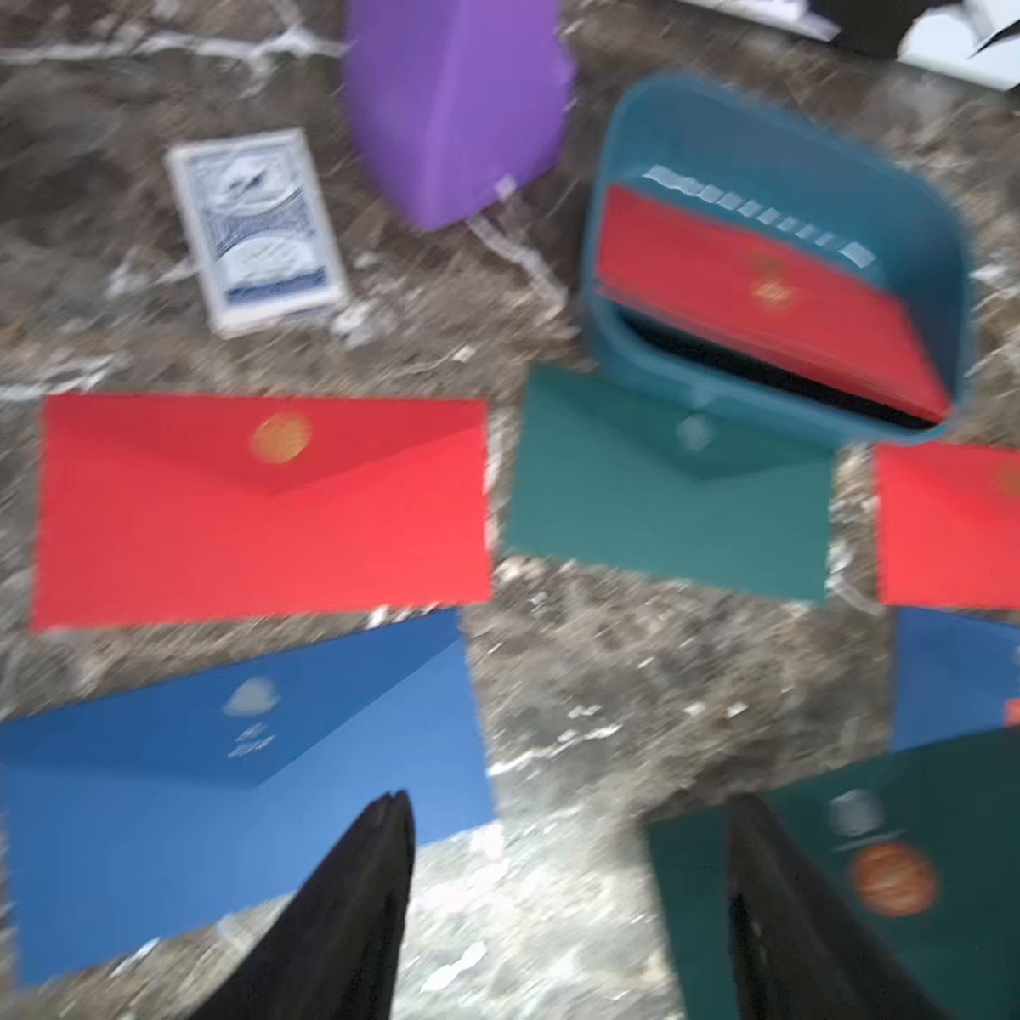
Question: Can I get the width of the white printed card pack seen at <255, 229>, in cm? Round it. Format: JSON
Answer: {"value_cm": 7}

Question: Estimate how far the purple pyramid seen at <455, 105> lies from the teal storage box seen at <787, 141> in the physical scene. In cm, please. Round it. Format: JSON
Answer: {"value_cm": 20}

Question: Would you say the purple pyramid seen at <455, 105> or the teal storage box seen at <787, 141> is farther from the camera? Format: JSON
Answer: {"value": "teal storage box"}

